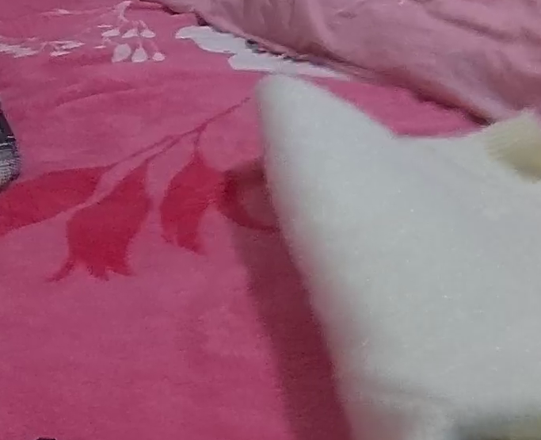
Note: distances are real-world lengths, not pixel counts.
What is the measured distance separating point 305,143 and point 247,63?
25.6 centimetres

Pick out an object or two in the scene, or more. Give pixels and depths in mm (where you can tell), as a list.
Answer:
- pink bed sheet (127, 337): 190 mm
- cream knit sweater (522, 305)

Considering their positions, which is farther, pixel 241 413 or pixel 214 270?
pixel 214 270

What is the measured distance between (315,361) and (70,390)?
81mm

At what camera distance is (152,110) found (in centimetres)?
34.9

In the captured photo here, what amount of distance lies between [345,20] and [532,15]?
0.17 m

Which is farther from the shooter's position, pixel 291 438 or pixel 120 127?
pixel 120 127

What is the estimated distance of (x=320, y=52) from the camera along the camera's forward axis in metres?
0.50

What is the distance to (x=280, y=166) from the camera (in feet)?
0.73

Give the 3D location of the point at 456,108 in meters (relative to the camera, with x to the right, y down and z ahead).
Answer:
(0.148, -0.092, 0.454)

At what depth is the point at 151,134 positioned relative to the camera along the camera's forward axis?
0.32 m

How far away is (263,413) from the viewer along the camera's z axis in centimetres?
17.1

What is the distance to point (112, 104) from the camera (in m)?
0.35

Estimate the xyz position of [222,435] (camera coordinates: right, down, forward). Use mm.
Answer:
(-14, 61, 161)

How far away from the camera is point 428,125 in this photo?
0.41m

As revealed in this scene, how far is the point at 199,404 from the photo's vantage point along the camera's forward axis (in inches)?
6.69

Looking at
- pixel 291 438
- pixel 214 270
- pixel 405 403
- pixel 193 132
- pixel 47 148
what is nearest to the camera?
pixel 405 403

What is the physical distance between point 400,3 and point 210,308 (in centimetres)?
38.3
